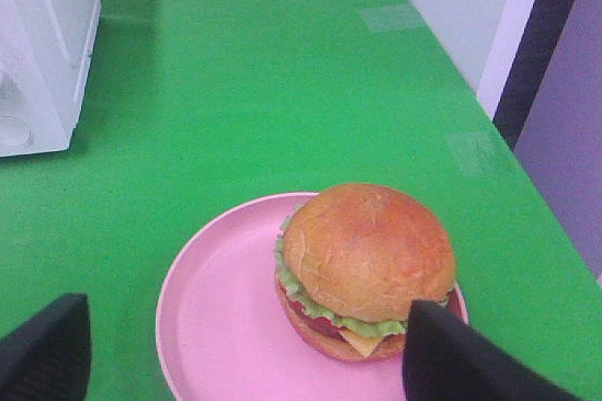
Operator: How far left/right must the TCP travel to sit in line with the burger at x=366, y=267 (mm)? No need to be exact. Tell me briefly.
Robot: 69 mm right, approximately.
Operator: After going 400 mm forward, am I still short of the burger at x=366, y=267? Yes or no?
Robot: No
